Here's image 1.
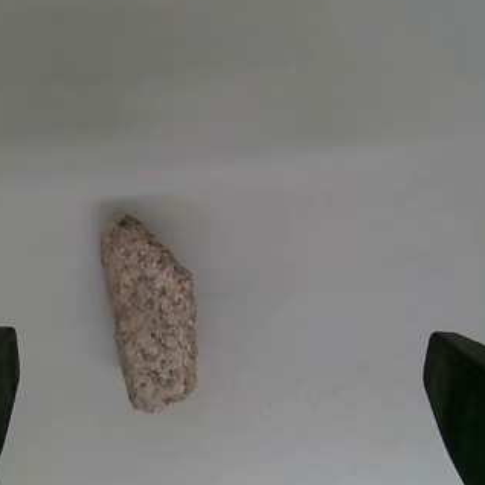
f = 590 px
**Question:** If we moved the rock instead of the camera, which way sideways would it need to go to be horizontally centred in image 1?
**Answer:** Right

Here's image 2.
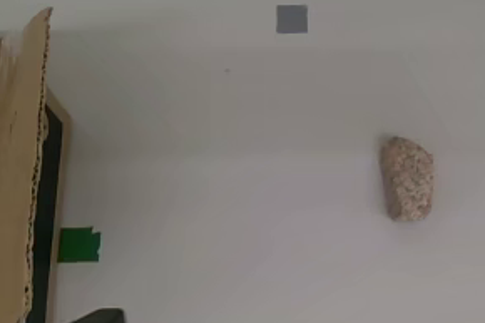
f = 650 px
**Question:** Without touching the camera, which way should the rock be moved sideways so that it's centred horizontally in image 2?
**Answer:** Left

